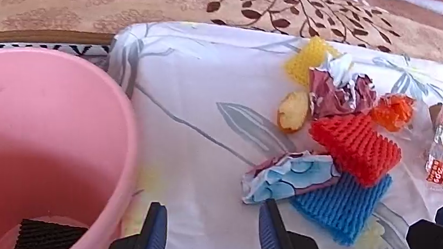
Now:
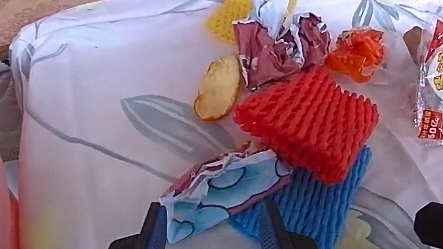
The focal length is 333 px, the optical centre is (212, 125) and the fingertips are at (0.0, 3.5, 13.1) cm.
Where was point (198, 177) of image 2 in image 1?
[282, 160]
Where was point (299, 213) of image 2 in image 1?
[340, 205]
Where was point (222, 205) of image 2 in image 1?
[293, 184]
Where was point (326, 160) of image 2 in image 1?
[367, 168]
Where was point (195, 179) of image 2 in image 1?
[279, 162]
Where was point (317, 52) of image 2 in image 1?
[365, 103]
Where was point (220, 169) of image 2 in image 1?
[298, 158]
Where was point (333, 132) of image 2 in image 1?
[371, 155]
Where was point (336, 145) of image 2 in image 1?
[374, 162]
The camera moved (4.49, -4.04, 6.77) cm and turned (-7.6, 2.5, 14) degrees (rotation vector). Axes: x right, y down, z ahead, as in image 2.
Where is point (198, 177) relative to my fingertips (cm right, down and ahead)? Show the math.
In image 1: (282, 160)
Lens distortion: small
Corrected for the turn = (282, 160) rotated by (7.6, -2.5, -14) degrees = (268, 100)
Disparity in y = 100 - 177 = -77 px
Pixels from centre = 100 - 125 = -25 px
Depth = (focal length * move down - pixels from centre * move ahead) / disparity = (333 * (-4.04) - (-25) * 6.77) / (-77) = (-1345.32 - (-169.25)) / (-77) = -1176.07 / (-77) = 15.3 cm
Right of the camera = (x - centre x) * depth / focal length = (198 - 212) * 15.3 / 333 = -0.6 cm
Down from the camera = (y - centre y) * depth / focal length = (177 - 125) * 15.3 / 333 = 2.4 cm
Offset = (right, down, depth) - fingertips = (-0.6, 2.4, 15.3) - (0.0, 3.5, 13.1) = (-0.6, -1.1, 2.2) cm
Would the fingertips close on that exact spot? no
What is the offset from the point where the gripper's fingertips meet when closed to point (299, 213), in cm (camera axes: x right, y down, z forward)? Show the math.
In image 1: (340, 205)
Lens distortion: large, but it mostly cancels out here
Corrected for the turn = (340, 205) rotated by (7.6, -2.5, -14) degrees = (331, 129)
Disparity in y = 129 - 213 = -84 px
Pixels from centre = 129 - 125 = 4 px
Depth = (focal length * move down - pixels from centre * move ahead) / disparity = (333 * (-4.04) - 4 * 6.77) / (-84) = (-1345.32 - 27.08) / (-84) = -1372.4 / (-84) = 16.3 cm
Right of the camera ~ 4.5 cm
Down from the camera ~ 4.5 cm
Offset = (right, down, depth) - fingertips = (4.5, 4.5, 16.3) - (0.0, 3.5, 13.1) = (4.5, 1.0, 3.2) cm
Would the fingertips close on that exact spot? no
